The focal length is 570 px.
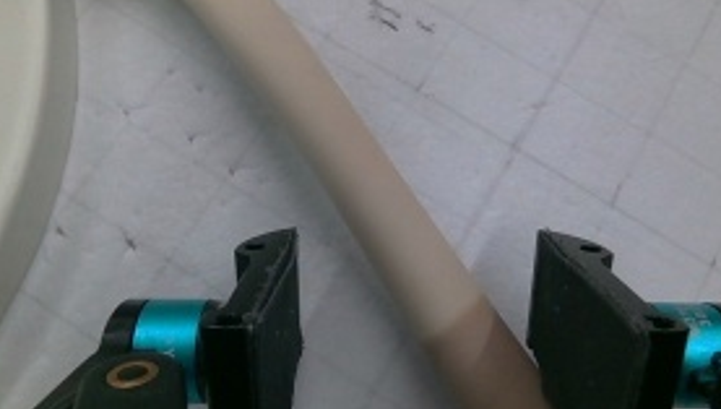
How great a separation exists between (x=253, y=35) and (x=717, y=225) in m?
0.10

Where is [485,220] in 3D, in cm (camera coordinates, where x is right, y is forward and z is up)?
(2.6, 11.8, -0.3)

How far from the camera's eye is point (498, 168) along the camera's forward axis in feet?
0.40

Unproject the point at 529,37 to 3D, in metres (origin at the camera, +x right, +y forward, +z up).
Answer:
(0.038, 0.130, 0.037)

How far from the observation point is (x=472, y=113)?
124 millimetres

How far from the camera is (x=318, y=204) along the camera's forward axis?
116 mm

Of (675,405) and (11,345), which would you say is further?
(11,345)

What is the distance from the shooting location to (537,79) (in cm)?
12.7

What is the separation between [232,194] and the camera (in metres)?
0.12

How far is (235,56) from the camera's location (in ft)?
0.38

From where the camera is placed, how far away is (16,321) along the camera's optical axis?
107 millimetres

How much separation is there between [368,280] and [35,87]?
0.242 ft

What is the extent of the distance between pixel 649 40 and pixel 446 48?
4.7 cm

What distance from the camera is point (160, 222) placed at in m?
0.11

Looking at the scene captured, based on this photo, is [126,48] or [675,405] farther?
[126,48]

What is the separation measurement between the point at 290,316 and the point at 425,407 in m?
0.04

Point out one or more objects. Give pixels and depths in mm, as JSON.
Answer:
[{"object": "handle", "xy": [422, 287], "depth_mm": 100}]

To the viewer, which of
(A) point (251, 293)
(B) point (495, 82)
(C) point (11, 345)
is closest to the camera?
(A) point (251, 293)
